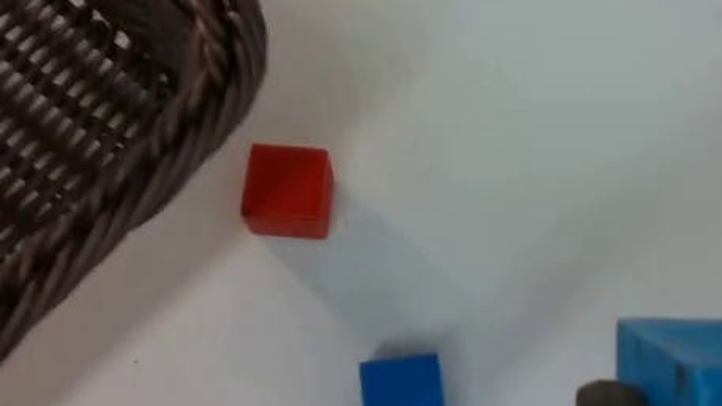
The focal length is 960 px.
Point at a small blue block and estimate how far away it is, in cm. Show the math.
Pixel: (402, 389)
Endpoints: (362, 403), (441, 393)
Size in the image = √((441 − 362)² + (403 − 393)²) = 80 px
Actual size ≈ 2.8 cm
Depth = focal length × actual size ÷ size in the image = 960 × 2.8 ÷ 80 = 33.6 cm
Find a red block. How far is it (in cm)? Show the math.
Pixel: (288, 180)
Endpoints: (284, 235), (291, 147)
Size in the image = √((291 − 284)² + (235 − 147)²) = 88 px
Actual size ≈ 3.4 cm
Depth = focal length × actual size ÷ size in the image = 960 × 3.4 ÷ 88 = 37.1 cm
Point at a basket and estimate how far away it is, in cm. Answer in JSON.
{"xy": [120, 30], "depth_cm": 39.7}
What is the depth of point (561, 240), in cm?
39.1
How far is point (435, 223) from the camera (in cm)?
39.1
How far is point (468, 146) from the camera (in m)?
0.403
